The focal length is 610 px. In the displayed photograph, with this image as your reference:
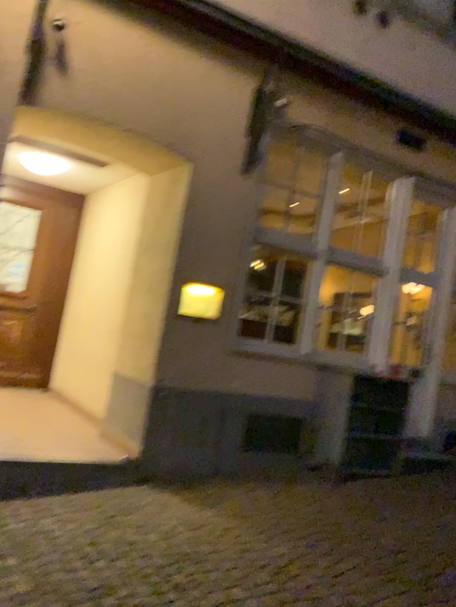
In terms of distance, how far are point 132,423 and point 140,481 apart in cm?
43

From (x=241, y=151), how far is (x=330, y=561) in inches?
122

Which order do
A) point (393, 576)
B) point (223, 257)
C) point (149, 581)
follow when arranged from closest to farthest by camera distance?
point (149, 581) < point (393, 576) < point (223, 257)

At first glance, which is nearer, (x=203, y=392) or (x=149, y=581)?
(x=149, y=581)

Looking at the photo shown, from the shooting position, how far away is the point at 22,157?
482 centimetres

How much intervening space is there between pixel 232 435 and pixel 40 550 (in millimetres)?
2045

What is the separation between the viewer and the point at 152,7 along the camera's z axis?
4.50m

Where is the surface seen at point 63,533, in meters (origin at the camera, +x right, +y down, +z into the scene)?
(-0.91, 1.27, 3.41)

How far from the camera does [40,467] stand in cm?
432

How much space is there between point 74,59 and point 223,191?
149 cm

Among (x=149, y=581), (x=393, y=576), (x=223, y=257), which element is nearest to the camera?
(x=149, y=581)

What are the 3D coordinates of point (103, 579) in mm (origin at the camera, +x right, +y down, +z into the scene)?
(-588, 1298, 2921)

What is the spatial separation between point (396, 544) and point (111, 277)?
2796 mm

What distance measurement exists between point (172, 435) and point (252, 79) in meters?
2.93

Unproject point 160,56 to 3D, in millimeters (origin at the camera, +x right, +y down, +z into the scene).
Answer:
(-514, -1891, 4609)

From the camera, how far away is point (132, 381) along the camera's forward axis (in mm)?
4755

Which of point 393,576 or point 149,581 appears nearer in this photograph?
point 149,581

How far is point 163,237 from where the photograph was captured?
4.85 m

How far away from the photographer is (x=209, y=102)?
15.8ft

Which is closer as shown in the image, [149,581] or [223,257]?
[149,581]

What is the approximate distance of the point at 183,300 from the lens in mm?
4860

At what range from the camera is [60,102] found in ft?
14.1

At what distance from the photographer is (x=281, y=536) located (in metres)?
3.71
